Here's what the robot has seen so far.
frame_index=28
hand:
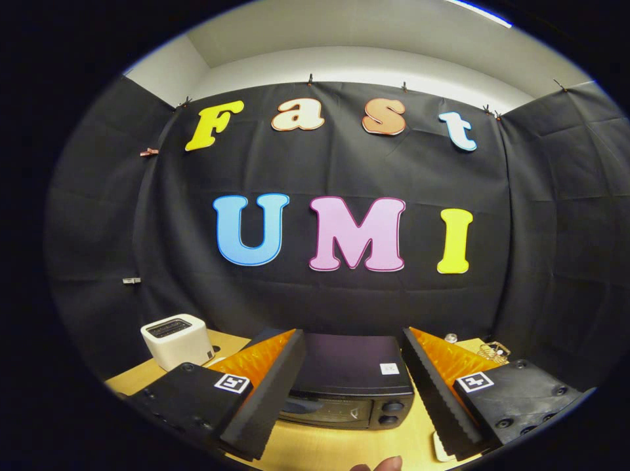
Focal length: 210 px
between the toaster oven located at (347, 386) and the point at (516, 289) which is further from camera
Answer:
The point at (516, 289)
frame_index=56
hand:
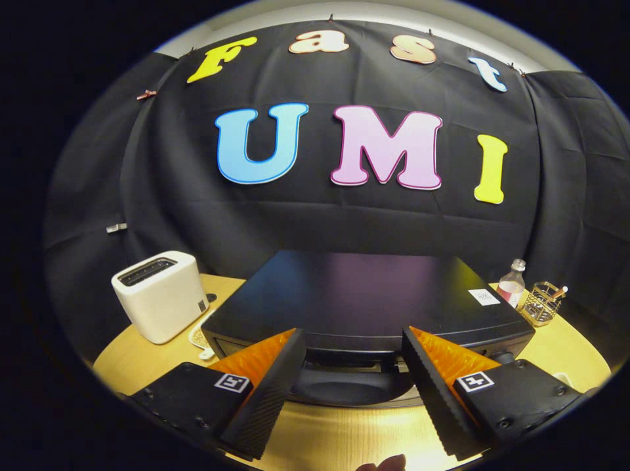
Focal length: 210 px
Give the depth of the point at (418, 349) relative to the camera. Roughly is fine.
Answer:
Approximately 0.09 m
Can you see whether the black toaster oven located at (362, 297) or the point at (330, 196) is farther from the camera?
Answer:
The point at (330, 196)
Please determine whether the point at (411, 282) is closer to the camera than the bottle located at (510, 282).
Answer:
Yep
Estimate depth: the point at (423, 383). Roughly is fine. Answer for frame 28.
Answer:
Approximately 0.07 m
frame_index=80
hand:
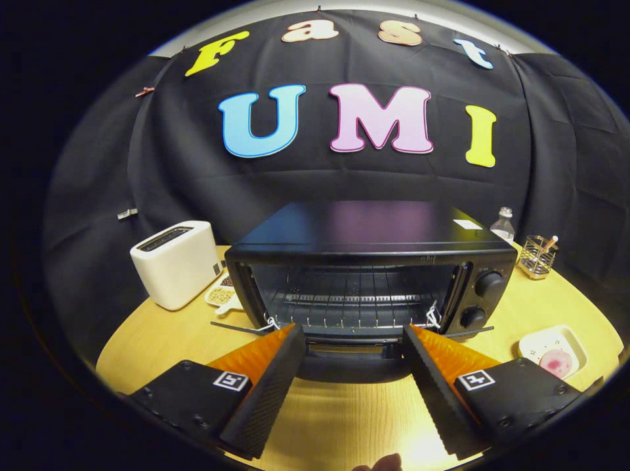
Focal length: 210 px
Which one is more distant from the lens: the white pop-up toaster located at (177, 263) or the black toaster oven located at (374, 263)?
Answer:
The white pop-up toaster
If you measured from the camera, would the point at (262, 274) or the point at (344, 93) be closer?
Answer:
The point at (262, 274)
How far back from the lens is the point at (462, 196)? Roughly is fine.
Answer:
Approximately 0.67 m
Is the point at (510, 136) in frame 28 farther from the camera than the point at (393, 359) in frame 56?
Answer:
Yep
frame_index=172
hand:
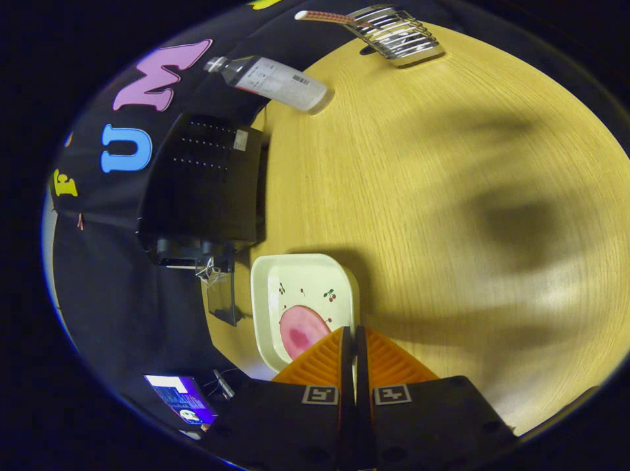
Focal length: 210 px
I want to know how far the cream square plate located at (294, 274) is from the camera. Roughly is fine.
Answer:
Approximately 0.22 m
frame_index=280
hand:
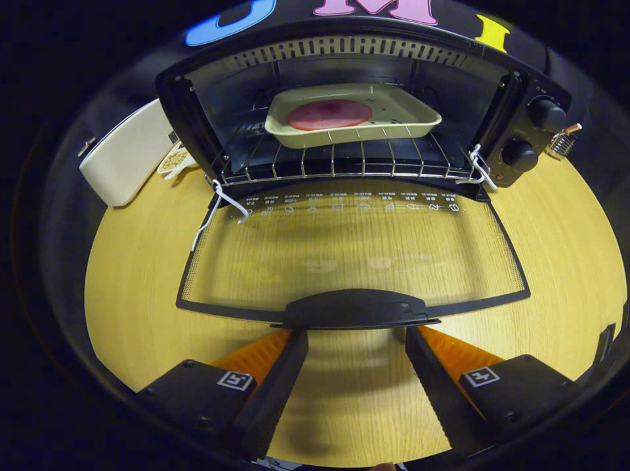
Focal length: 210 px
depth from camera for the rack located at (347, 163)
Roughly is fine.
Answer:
Approximately 0.17 m
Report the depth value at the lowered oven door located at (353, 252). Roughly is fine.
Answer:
Approximately 0.19 m
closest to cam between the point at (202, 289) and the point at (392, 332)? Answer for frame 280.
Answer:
The point at (392, 332)
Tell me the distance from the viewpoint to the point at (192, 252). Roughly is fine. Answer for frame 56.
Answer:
Approximately 0.76 m
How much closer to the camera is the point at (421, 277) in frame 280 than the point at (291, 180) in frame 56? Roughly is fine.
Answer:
0.49 m
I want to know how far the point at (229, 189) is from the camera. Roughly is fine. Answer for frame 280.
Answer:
Approximately 0.21 m
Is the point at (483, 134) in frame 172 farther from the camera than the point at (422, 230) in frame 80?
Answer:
Nope
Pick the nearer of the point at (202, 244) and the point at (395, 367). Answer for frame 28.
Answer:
The point at (395, 367)
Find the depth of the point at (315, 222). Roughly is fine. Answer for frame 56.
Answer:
Approximately 0.69 m
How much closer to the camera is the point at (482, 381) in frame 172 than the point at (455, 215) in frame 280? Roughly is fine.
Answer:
0.11 m
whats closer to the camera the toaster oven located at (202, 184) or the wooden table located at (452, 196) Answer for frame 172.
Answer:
The wooden table
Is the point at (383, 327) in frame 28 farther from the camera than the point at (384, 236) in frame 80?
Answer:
Yep
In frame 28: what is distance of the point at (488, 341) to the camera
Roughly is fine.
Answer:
Approximately 0.71 m
